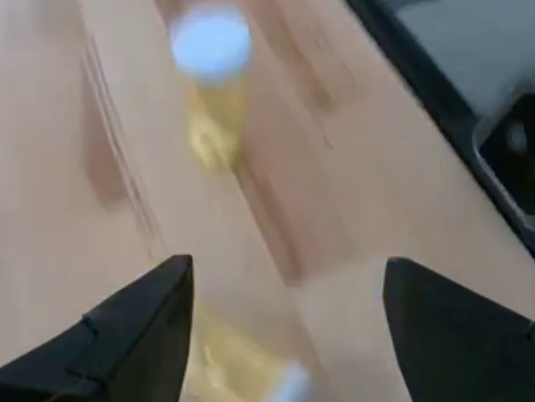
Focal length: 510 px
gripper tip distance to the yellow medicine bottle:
0.077 meters
